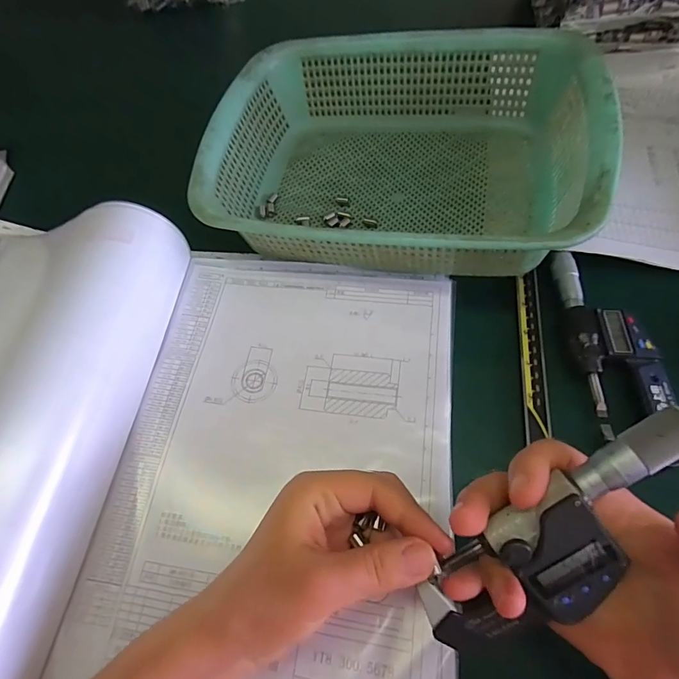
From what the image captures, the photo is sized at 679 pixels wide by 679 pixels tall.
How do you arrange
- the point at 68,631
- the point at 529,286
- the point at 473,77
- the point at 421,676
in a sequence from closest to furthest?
1. the point at 421,676
2. the point at 68,631
3. the point at 529,286
4. the point at 473,77

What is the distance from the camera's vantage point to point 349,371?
0.305 m

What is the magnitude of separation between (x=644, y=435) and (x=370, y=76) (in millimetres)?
375

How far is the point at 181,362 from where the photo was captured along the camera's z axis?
0.316m

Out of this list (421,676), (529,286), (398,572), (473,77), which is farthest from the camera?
(473,77)

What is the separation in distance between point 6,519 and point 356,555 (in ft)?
0.628

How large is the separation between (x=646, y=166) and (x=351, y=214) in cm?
26.1

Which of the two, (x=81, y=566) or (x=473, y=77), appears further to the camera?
(x=473, y=77)

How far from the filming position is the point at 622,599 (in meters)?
0.183

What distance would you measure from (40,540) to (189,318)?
6.64 inches

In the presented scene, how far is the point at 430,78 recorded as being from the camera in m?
0.384

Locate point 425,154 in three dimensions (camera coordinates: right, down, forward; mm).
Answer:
(82, -177, 403)

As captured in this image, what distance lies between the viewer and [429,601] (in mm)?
196

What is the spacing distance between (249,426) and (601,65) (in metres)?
0.360

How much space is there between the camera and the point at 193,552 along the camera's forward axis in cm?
25.5

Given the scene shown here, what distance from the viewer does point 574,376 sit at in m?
0.293

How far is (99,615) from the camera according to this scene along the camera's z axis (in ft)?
0.802

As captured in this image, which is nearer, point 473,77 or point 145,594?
point 145,594

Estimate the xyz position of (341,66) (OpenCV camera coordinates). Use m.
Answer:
(0.001, -0.254, 0.394)

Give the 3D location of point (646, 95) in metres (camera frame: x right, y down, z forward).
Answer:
(0.304, -0.241, 0.419)

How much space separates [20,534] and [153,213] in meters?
0.218

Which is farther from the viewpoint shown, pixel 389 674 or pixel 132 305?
pixel 132 305

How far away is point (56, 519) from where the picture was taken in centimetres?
24.1
